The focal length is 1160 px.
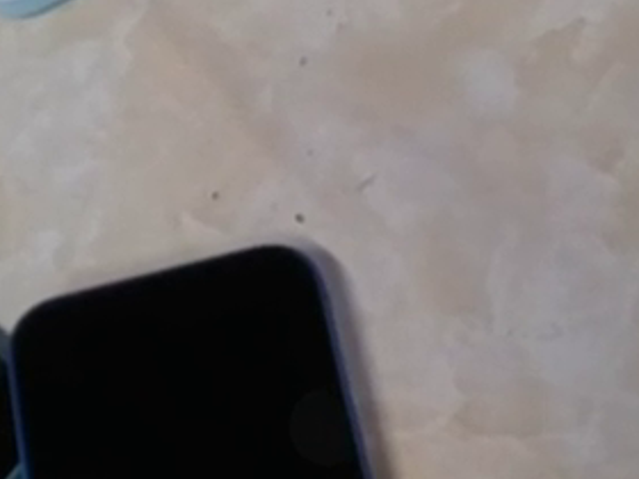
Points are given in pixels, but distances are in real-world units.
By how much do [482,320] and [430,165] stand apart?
38 mm

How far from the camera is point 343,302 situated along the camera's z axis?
254 mm

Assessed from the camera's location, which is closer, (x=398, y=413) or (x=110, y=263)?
(x=398, y=413)

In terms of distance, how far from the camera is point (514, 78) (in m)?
0.264

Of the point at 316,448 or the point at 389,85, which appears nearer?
the point at 316,448

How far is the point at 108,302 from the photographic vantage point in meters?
0.255

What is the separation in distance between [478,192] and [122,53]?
0.099 m

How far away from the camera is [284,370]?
0.243 m

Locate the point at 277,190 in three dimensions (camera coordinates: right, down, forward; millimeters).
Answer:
(-10, -11, 267)

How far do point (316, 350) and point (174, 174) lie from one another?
0.060m

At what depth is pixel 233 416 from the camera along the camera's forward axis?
0.241 meters

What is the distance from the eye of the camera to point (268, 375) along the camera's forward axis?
9.57 inches

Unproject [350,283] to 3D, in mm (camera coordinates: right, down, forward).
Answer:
(7, 10, 255)

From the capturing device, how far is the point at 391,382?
245 millimetres

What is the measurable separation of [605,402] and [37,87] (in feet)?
0.527

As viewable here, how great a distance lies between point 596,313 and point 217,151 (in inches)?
3.78

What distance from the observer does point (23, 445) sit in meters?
0.246

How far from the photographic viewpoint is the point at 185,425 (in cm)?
24.2

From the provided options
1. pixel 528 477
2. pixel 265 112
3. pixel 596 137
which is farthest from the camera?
pixel 265 112

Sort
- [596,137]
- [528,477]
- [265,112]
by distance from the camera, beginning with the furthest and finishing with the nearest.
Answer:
1. [265,112]
2. [596,137]
3. [528,477]

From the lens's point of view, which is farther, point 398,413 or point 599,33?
point 599,33

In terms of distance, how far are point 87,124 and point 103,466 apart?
8.9 cm

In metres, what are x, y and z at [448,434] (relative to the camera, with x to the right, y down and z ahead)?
(0.027, 0.040, 0.239)
